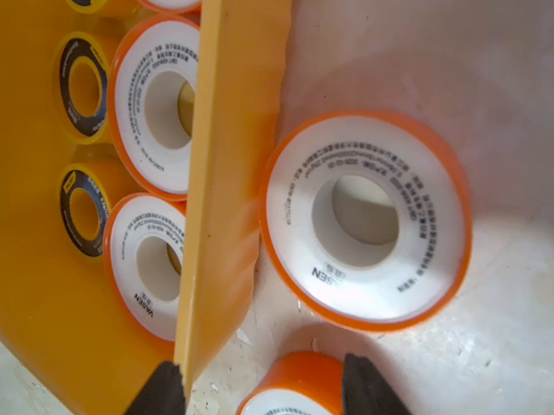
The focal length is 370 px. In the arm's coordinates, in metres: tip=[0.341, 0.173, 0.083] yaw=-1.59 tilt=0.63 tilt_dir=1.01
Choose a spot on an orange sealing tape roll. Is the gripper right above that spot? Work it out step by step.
Orange sealing tape roll: pixel (155, 62)
Where the gripper would land: (337, 302)
Error right in the image ~ -0.085 m
Error up in the image ~ 0.083 m
Image right, in the arm's axes = (cos(yaw), sin(yaw)) = (cos(-1.59), sin(-1.59)) = (-0.019, -1.000)
Image up, in the arm's axes = (-sin(yaw), cos(yaw)) = (1.000, -0.019)
Move = error right * image right + error up * image up = -0.085 * (-0.019, -1.000) + 0.083 * (1.000, -0.019) = (0.085, 0.083) m
Target = tip + move = (0.341, 0.173) + (0.085, 0.083) = (0.426, 0.256) m
Distance to move = sqrt(0.085**2 + 0.083**2) = 0.119 m
Lined up (within 0.02 m)? 0.119 >= 0.02, so no
